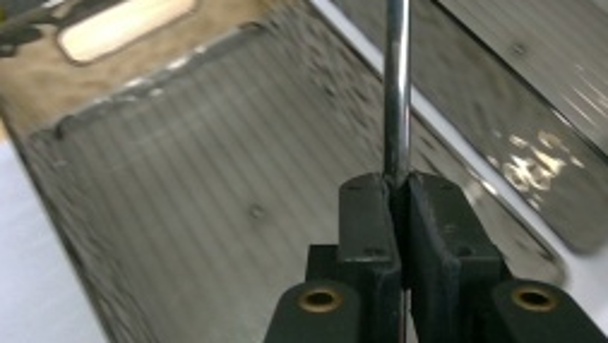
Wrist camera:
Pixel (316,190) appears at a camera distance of 29.8 centimeters.
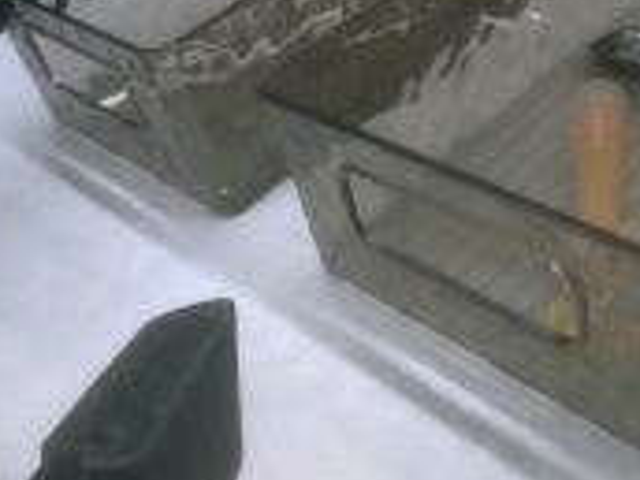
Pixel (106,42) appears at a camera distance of 30.3 centimeters.
